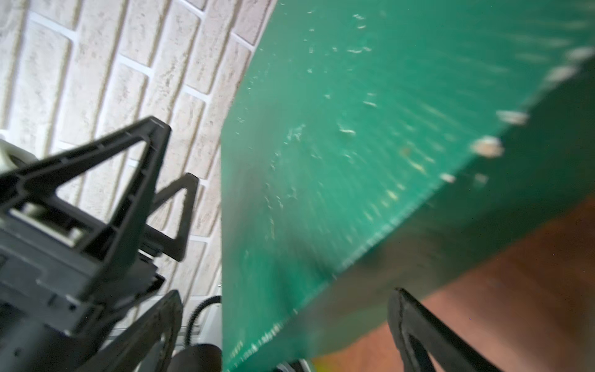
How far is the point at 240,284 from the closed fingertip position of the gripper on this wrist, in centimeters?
7.4

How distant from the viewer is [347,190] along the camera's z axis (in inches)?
3.46

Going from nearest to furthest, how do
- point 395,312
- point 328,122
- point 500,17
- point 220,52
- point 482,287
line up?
point 500,17, point 395,312, point 328,122, point 482,287, point 220,52

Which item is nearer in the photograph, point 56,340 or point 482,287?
point 56,340

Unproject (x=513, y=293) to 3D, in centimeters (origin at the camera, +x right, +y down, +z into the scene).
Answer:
(12.9, 5.9, 12.0)

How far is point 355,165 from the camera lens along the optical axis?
8.6 cm

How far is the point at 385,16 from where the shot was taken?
3.65 inches

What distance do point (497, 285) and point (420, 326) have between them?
9.4 cm

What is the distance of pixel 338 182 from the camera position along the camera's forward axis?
9.3cm

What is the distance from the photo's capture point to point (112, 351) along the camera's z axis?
2.52 inches

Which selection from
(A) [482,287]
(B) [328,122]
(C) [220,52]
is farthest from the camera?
(C) [220,52]

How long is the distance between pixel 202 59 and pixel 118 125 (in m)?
0.181

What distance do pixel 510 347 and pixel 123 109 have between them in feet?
1.667

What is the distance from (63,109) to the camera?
1.052 feet

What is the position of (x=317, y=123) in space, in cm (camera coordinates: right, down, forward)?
(1.6, -3.2, 11.9)

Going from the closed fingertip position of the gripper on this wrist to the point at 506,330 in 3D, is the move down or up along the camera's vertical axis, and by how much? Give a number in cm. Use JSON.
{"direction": "down", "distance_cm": 2.7}

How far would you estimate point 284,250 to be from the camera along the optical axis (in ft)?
0.389

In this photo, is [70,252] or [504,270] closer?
[70,252]

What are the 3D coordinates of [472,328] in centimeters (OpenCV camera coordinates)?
(11.4, 8.3, 12.9)

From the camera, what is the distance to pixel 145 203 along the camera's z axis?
4.80 inches

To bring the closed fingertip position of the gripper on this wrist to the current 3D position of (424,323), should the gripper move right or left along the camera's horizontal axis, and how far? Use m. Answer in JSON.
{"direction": "right", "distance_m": 0.046}

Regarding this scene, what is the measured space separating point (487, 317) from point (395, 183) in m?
0.124

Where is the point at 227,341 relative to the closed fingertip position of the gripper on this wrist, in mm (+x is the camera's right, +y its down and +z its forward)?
(-45, 56, 56)

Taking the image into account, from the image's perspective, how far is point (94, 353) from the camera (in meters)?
0.125

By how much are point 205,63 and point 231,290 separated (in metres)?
0.381

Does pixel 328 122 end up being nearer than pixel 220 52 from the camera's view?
Yes
